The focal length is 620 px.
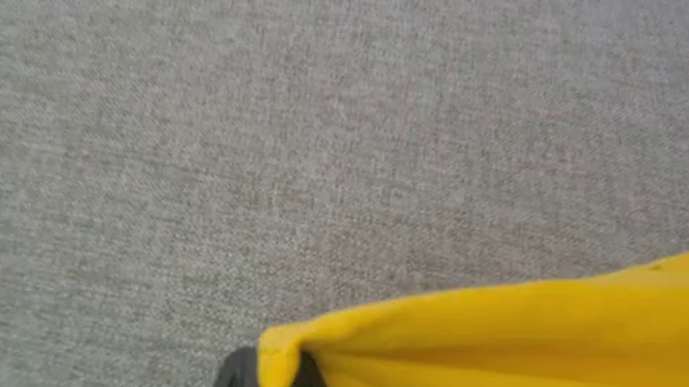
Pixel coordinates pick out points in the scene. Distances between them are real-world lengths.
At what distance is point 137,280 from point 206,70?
57mm

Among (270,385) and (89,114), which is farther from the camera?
(89,114)

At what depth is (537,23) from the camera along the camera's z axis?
179mm

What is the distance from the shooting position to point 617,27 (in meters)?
0.184

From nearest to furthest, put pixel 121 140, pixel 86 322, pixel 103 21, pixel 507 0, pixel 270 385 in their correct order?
pixel 270 385, pixel 86 322, pixel 121 140, pixel 103 21, pixel 507 0

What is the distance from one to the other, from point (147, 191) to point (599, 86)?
0.375 feet

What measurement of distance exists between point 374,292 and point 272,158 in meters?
0.037

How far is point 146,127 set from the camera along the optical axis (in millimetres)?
136

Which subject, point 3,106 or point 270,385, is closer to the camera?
point 270,385

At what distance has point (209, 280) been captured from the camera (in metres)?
0.118

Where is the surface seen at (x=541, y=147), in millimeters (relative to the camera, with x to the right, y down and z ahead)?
(45, -10, 149)

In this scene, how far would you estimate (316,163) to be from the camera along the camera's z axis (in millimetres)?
137

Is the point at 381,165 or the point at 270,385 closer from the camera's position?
the point at 270,385

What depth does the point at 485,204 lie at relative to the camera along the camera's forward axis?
0.137 metres

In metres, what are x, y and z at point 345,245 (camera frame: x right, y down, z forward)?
(0.000, 0.011, 0.126)

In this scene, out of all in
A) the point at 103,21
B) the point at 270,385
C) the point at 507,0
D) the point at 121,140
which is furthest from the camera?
the point at 507,0

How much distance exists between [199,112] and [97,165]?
0.084 ft

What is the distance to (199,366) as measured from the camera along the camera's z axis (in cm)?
10.8

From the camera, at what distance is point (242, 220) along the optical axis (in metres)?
0.126

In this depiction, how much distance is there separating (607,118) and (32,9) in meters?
0.143

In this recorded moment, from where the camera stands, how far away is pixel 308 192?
0.132 meters

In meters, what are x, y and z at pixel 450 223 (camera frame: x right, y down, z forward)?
(0.022, 0.007, 0.133)

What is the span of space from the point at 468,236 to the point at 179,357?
6.3cm
